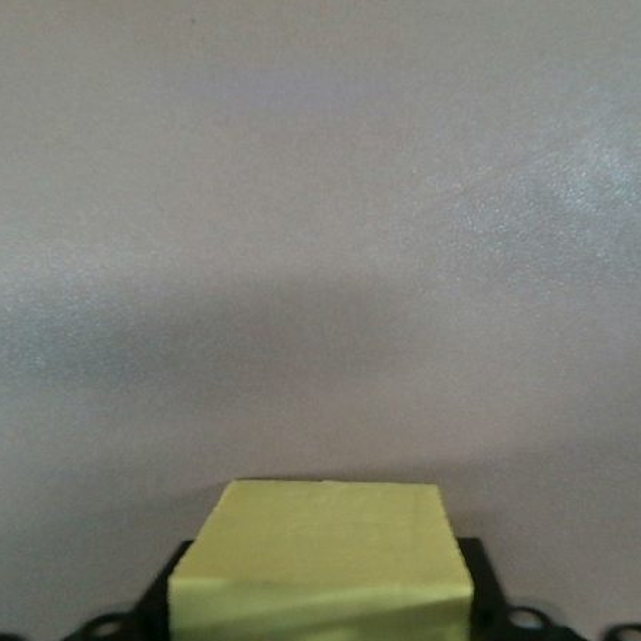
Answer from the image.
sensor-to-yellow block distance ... 116 mm
